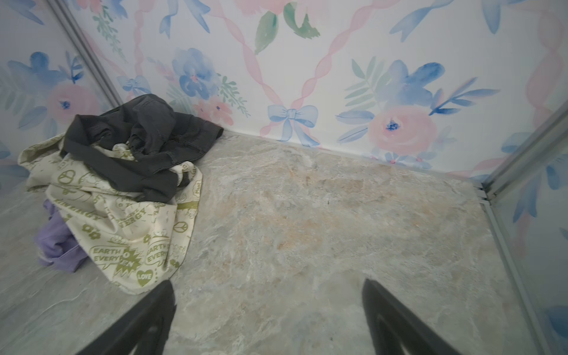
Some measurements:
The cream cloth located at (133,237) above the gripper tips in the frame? yes
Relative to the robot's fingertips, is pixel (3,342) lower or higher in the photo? lower
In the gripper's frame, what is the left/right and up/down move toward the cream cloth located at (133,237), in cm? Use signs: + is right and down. -25.2, 17.5
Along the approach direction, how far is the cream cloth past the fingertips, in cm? 22.7
